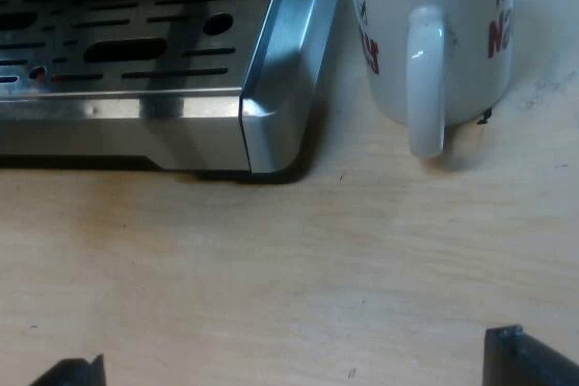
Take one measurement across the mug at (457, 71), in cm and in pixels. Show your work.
Actual size ≈ 7.8 cm
Edge pixels: (369, 71), (511, 71)
Size in pixels = 511 - 369 = 142 px
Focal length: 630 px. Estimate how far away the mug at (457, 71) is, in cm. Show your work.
Depth = focal length × actual size / size in pixels = 630 × 7.8 / 142 = 34.6 cm
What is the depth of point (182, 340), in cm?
32.9
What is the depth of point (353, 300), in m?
0.316
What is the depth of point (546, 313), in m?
0.288
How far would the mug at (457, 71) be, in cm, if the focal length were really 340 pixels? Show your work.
Depth = focal length × actual size / size in pixels = 340 × 7.8 / 142 = 18.7 cm
